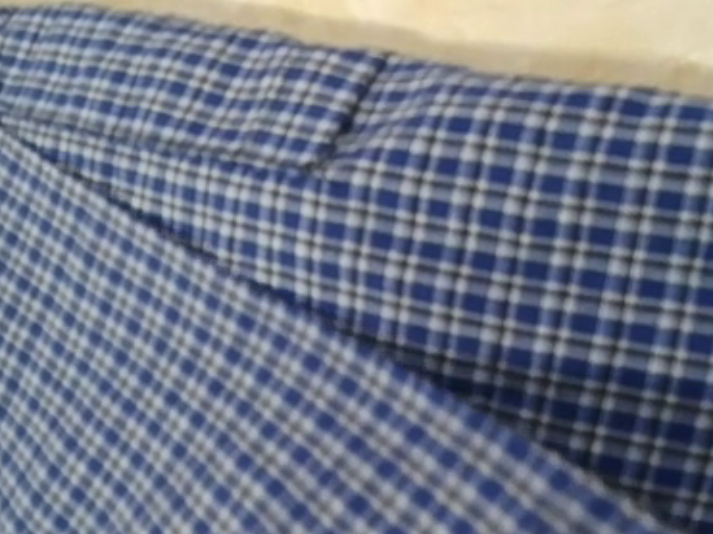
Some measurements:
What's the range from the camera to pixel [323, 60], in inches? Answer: 7.5 inches
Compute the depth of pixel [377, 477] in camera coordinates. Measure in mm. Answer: 161 millimetres
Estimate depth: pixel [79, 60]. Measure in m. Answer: 0.227 metres
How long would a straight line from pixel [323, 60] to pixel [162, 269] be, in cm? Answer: 5.3 centimetres
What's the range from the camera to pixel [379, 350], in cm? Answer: 17.1 centimetres
